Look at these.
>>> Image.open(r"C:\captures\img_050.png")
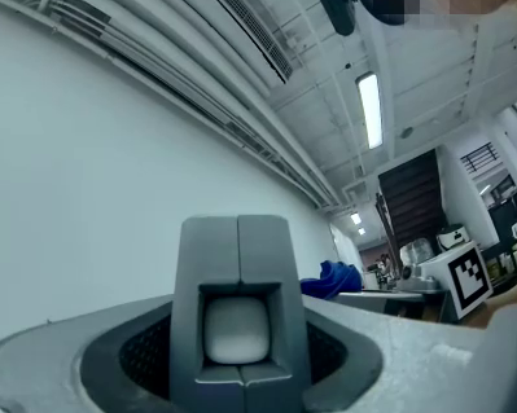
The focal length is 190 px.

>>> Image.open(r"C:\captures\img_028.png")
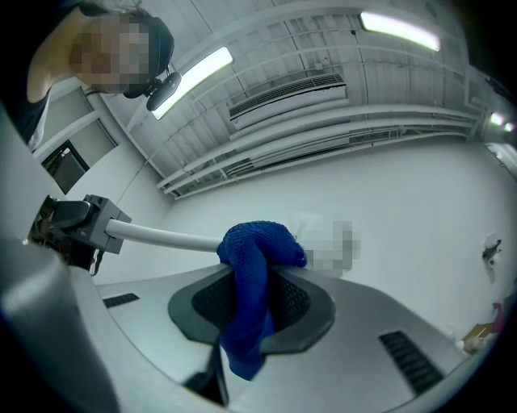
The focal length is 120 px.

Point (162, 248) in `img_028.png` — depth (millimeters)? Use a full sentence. From the lens, point (162, 248) in `img_028.png` is about 1434mm away.
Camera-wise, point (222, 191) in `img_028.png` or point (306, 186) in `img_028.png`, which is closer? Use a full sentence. Point (222, 191) in `img_028.png` and point (306, 186) in `img_028.png` differ in depth, and the closer of them is point (306, 186) in `img_028.png`.
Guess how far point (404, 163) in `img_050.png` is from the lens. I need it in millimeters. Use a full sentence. In camera coordinates, point (404, 163) in `img_050.png` has a depth of 3316mm.
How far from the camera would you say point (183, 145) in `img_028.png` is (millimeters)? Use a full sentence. In camera coordinates, point (183, 145) in `img_028.png` has a depth of 1714mm.
